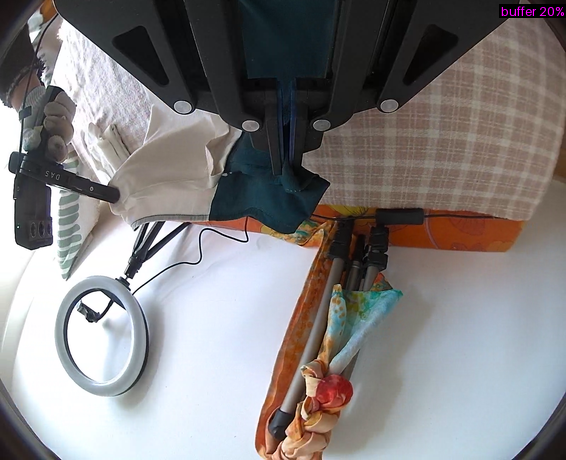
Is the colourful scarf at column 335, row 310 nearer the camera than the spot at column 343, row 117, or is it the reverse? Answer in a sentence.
Between the colourful scarf at column 335, row 310 and the spot at column 343, row 117, the one closer to the camera is the spot at column 343, row 117.
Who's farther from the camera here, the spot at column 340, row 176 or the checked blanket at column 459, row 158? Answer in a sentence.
Between the spot at column 340, row 176 and the checked blanket at column 459, row 158, the object deeper in the scene is the spot at column 340, row 176.
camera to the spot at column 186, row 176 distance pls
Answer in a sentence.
The estimated depth of the spot at column 186, row 176 from the camera is 20.0 centimeters.
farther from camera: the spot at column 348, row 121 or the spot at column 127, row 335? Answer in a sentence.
Of the pair the spot at column 348, row 121 and the spot at column 127, row 335, the one farther out is the spot at column 127, row 335.
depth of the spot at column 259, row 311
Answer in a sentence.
The camera's distance to the spot at column 259, row 311 comes out to 29.8 centimeters.
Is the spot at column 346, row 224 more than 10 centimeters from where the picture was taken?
Yep.
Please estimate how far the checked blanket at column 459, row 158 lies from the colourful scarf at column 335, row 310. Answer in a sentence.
The real-world distance between the checked blanket at column 459, row 158 and the colourful scarf at column 335, row 310 is approximately 21.4 centimeters.
